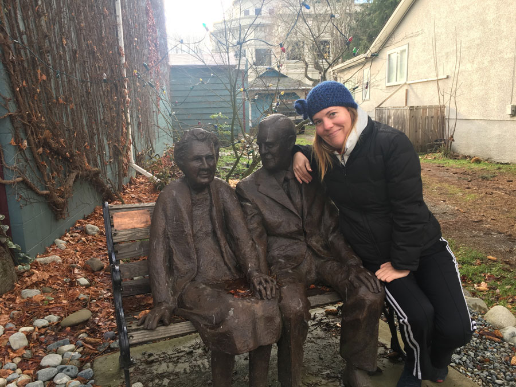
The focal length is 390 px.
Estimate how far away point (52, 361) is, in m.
2.89
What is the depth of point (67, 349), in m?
3.05
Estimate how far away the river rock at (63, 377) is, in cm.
271.1
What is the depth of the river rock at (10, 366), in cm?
281.4
